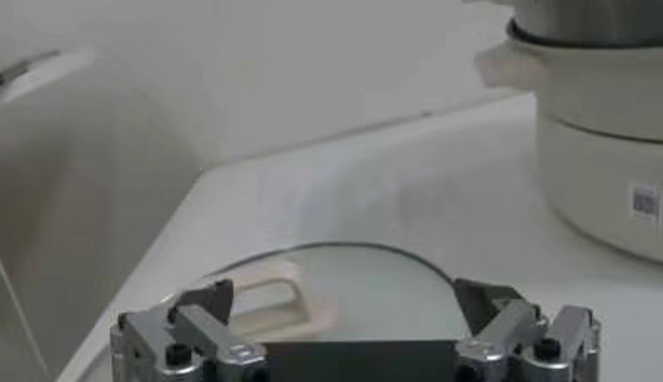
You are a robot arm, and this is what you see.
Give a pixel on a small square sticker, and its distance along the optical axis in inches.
column 645, row 201, 13.3 inches
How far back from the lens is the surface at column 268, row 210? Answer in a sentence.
The surface at column 268, row 210 appears at a camera distance of 24.2 inches.
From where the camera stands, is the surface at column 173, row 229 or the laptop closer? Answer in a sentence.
I can't find the laptop in this picture.
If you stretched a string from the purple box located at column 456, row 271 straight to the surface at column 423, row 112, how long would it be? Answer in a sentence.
There isn't a purple box in this view.
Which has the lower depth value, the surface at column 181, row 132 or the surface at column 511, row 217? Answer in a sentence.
Of the surface at column 181, row 132 and the surface at column 511, row 217, the lower depth value goes to the surface at column 511, row 217.
